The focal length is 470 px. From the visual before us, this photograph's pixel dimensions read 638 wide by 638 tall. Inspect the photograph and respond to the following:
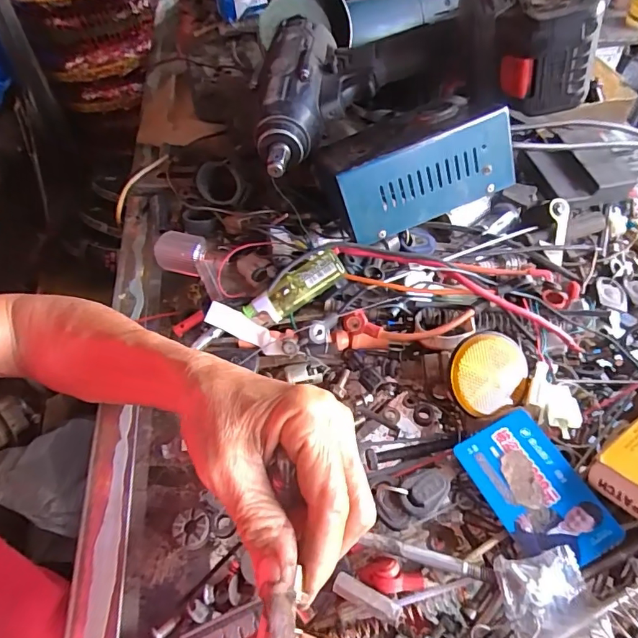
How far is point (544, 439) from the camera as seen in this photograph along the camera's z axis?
0.294m

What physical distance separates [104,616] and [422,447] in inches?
8.53

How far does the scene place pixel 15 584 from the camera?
377mm

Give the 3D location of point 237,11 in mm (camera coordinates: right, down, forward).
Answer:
(-102, -385, 594)

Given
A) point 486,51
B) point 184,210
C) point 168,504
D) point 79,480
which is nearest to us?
point 168,504

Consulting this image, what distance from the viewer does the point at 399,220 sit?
0.367m

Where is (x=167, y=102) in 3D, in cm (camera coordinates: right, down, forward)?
(-17.9, -25.7, 56.3)

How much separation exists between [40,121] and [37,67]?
12.4 centimetres

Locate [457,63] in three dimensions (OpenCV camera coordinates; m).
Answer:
(0.118, -0.219, 0.407)

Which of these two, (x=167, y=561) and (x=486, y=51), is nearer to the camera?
(x=167, y=561)

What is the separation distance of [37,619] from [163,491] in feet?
0.698

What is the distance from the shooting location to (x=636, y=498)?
0.257m

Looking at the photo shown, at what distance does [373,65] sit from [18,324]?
34.4 centimetres

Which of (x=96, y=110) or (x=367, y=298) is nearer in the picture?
(x=367, y=298)

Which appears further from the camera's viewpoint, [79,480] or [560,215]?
[79,480]

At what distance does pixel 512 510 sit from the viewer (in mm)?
275

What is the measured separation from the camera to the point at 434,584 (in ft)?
0.845

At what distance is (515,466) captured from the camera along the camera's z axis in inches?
11.26

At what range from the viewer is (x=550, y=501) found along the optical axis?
27.3 centimetres

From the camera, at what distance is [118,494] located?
31.5 centimetres

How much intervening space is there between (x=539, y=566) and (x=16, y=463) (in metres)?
1.043

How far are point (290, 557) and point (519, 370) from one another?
0.199 metres

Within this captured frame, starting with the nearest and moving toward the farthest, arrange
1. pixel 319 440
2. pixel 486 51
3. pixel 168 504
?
pixel 319 440
pixel 168 504
pixel 486 51
